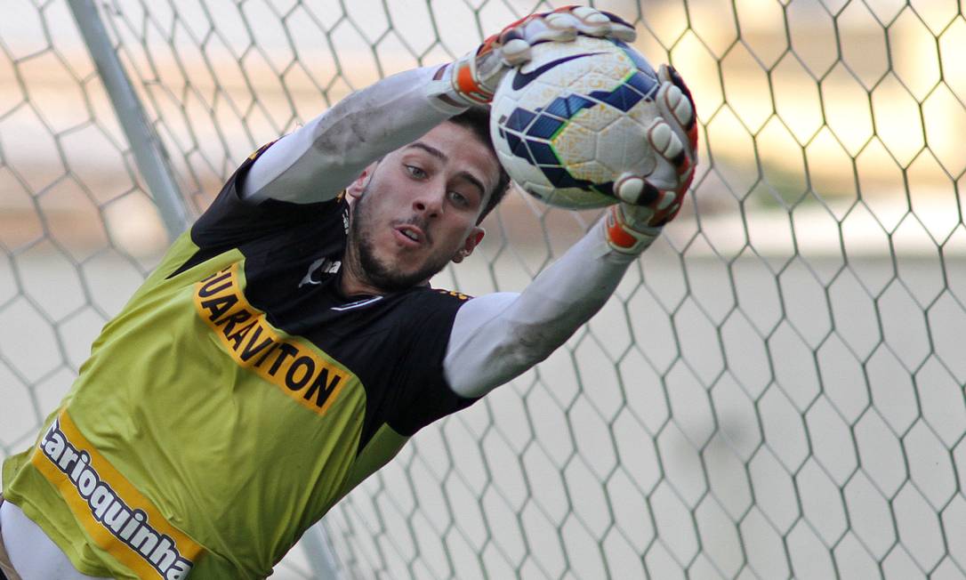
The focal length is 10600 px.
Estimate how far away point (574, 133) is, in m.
13.603
